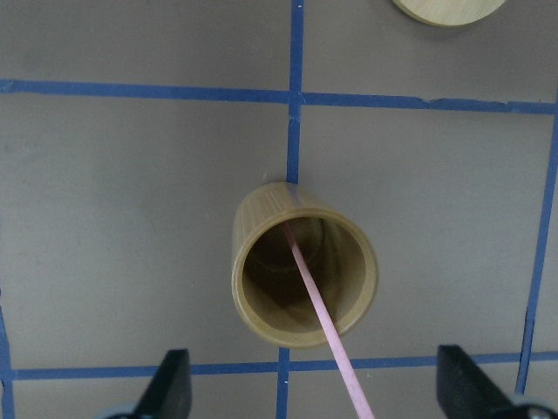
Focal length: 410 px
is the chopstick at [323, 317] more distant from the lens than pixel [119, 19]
nope
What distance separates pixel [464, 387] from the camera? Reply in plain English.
From the viewpoint of this photo, pixel [464, 387] is 4.9 inches away.
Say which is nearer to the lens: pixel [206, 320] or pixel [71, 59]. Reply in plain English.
Looking at pixel [206, 320] and pixel [71, 59], what sits nearer the lens is pixel [71, 59].
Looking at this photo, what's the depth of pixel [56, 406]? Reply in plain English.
The estimated depth of pixel [56, 406] from the camera is 13.9 inches.
